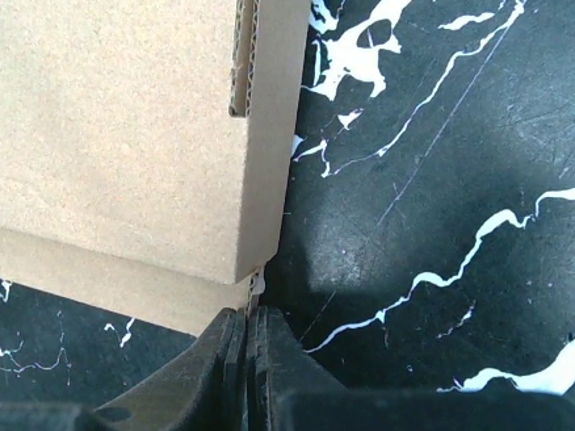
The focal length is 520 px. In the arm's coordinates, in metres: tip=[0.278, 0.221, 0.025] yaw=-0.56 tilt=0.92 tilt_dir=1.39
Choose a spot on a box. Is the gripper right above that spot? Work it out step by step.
Box: at (53, 86)
Where the gripper would land: (247, 317)
Error right in the image ≈ -0.037 m
Error up in the image ≈ 0.062 m
Image right, in the arm's axes = (cos(yaw), sin(yaw)) = (cos(-0.56), sin(-0.56)) = (0.847, -0.531)
Image up, in the arm's axes = (-sin(yaw), cos(yaw)) = (0.531, 0.847)
Move = error right × image right + error up × image up = -0.037 × (0.847, -0.531) + 0.062 × (0.531, 0.847) = (0.002, 0.072) m
New position = tip + move = (0.278, 0.221) + (0.002, 0.072) = (0.280, 0.293) m
Length of the move = √(0.002² + 0.072²) = 0.072 m
Lined up (within 0.02 m)? 0.072 ≥ 0.02, so no
